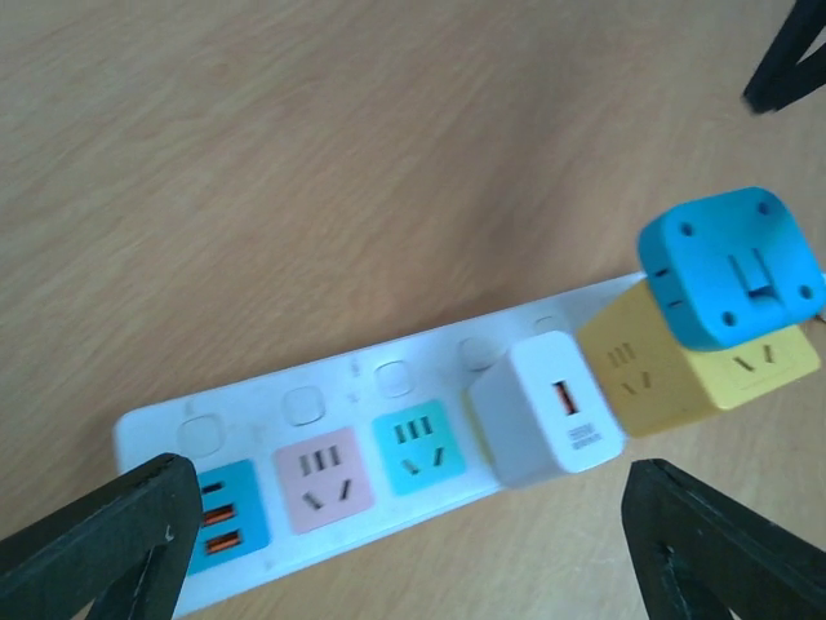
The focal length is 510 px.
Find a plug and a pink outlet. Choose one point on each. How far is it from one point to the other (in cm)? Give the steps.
Plug: pixel (549, 425), depth ≈ 17.6 cm
Pink outlet: pixel (323, 477), depth ≈ 20.3 cm
Difference in the image plane ≈ 8.8 cm
Depth difference = 20.3 - 17.6 = 2.7 cm
Total distance = √(difference in the image plane² + depth difference²) = √(8.8² + 2.7²) = 9.2 cm
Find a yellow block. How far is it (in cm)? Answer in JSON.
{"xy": [661, 386], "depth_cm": 20.5}
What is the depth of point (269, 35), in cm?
33.8
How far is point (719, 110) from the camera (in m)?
0.397
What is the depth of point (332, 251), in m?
0.280
